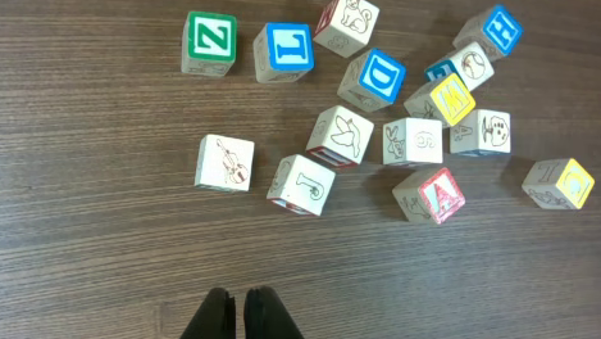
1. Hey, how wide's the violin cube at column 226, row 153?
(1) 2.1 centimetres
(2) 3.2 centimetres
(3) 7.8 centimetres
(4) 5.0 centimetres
2
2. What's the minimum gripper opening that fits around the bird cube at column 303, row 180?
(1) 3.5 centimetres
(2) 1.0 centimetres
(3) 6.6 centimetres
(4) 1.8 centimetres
1
